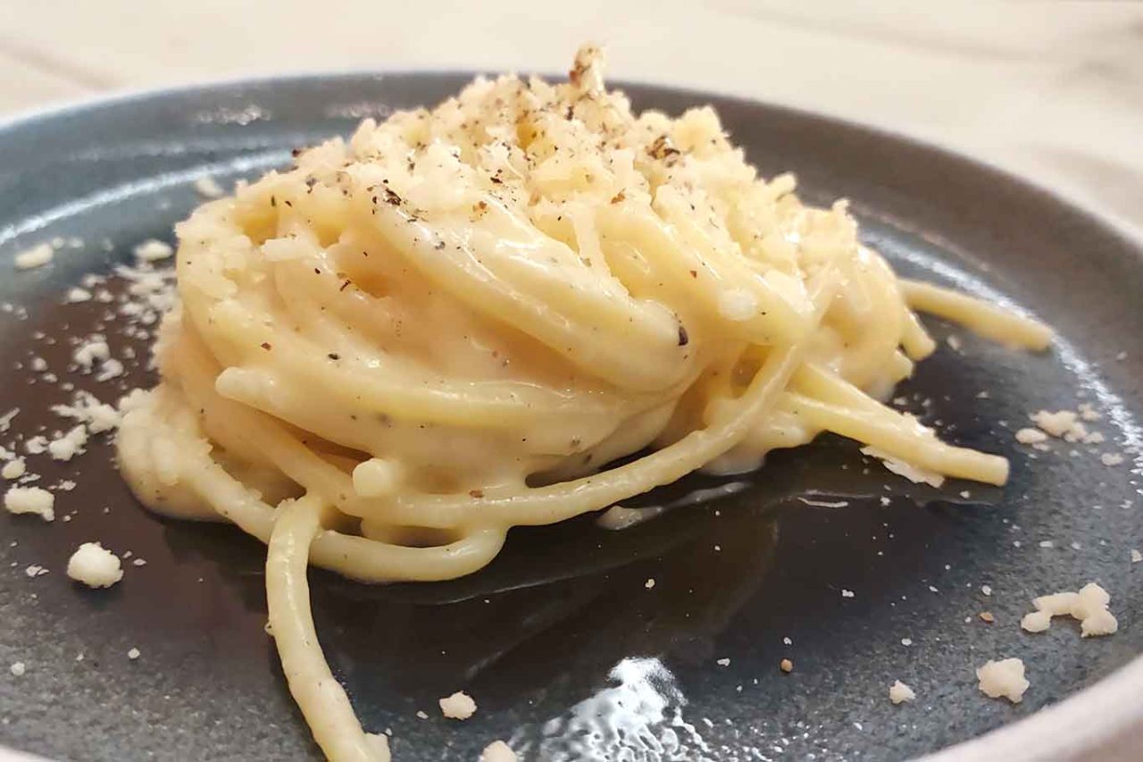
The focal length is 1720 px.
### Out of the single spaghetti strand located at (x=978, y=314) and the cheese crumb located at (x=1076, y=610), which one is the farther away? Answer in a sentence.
The more distant is the single spaghetti strand.

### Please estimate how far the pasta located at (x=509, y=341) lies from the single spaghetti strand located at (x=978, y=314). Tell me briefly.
Around 3.1 inches.

